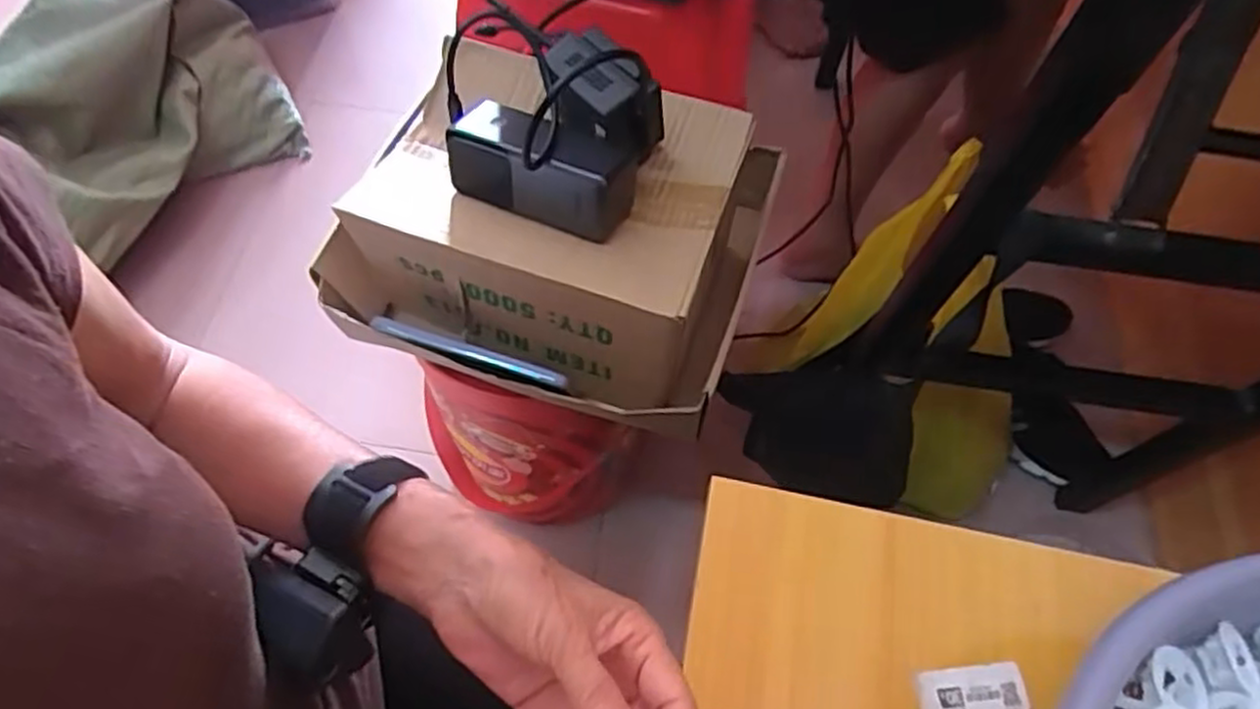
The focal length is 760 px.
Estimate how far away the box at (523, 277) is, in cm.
62.3
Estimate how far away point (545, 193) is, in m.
0.513
